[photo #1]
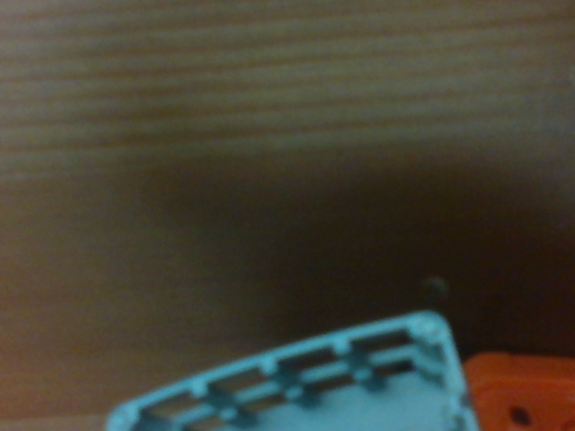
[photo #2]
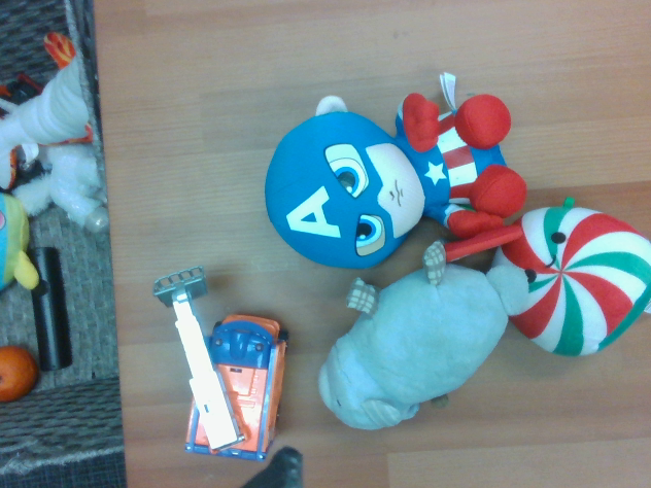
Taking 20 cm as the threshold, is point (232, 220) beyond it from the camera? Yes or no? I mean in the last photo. yes
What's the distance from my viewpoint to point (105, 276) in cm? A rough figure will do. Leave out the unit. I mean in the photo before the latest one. 11
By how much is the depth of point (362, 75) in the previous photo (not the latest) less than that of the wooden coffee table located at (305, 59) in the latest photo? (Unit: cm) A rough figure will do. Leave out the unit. 31
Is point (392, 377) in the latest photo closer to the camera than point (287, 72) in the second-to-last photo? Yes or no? no
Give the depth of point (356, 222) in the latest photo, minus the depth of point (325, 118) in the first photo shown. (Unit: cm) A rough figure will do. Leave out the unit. 23
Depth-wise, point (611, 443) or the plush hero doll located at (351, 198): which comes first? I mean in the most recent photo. plush hero doll located at (351, 198)
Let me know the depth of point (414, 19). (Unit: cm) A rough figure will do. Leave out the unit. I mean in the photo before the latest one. 10
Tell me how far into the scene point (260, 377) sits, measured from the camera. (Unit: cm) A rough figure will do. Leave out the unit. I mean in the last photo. 35
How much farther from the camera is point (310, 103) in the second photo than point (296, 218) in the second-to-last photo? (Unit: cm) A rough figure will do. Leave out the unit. 30
